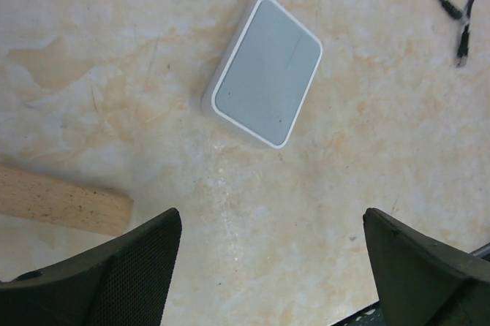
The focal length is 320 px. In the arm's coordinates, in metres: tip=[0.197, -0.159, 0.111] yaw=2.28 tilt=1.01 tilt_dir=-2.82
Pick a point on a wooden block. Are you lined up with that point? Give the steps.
Wooden block: at (16, 193)
Where the gripper would land if lowered straight down: (200, 204)
Error right in the image ≈ -0.108 m
Error up in the image ≈ 0.009 m
Image right, in the arm's axes = (cos(yaw), sin(yaw)) = (cos(2.28), sin(2.28)) = (-0.651, 0.759)
Image up, in the arm's axes = (-sin(yaw), cos(yaw)) = (-0.759, -0.651)
Move = error right · image right + error up · image up = -0.108 · (-0.651, 0.759) + 0.009 · (-0.759, -0.651) = (0.063, -0.088) m
Goal = tip + move = (0.197, -0.159) + (0.063, -0.088) = (0.260, -0.247) m
Distance to move = √(0.063² + (-0.088)²) = 0.108 m
Lined up (within 0.02 m)? 0.108 ≥ 0.02, so no
